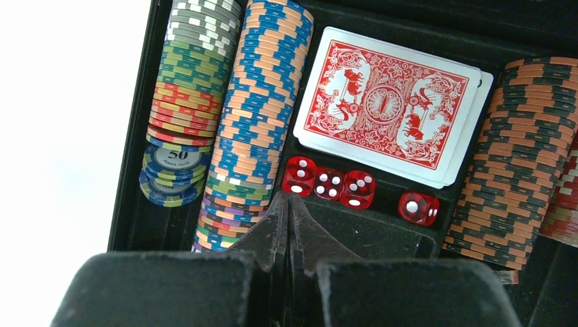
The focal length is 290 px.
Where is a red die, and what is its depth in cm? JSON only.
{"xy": [418, 207], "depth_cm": 16.4}
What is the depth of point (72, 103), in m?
0.216
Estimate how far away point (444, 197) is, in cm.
16.4
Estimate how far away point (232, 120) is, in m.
0.156
